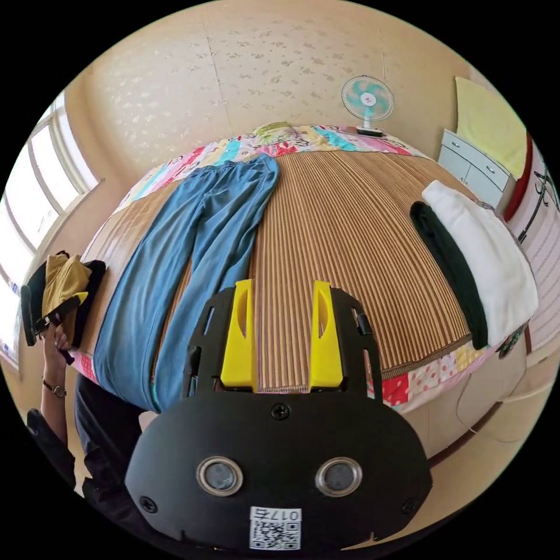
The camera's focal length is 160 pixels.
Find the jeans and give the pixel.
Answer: (181, 262)
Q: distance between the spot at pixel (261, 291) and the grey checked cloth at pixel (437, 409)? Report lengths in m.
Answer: I don't see a grey checked cloth.
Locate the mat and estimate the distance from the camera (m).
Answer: (350, 233), 0.273 m
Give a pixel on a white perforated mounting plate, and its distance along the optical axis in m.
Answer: I don't see the white perforated mounting plate anywhere in the frame.
